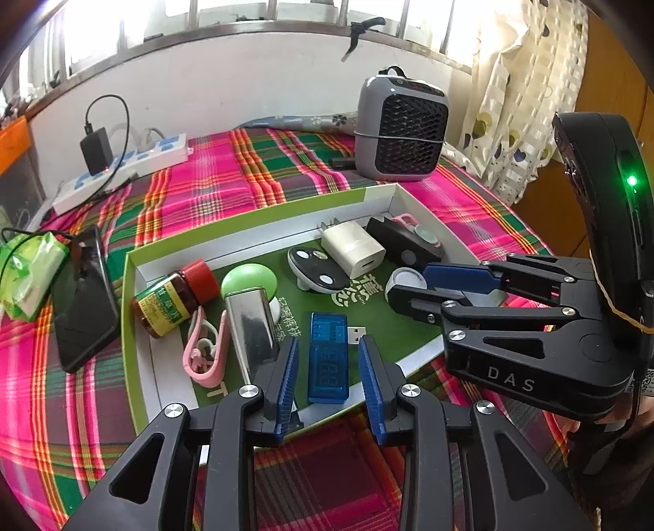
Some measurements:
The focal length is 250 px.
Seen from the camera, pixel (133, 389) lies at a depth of 9 centimetres.
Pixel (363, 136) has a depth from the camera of 24 centimetres.
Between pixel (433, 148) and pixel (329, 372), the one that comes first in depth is pixel (329, 372).
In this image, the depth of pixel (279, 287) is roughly 17 centimetres.
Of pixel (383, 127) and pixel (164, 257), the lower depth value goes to pixel (164, 257).
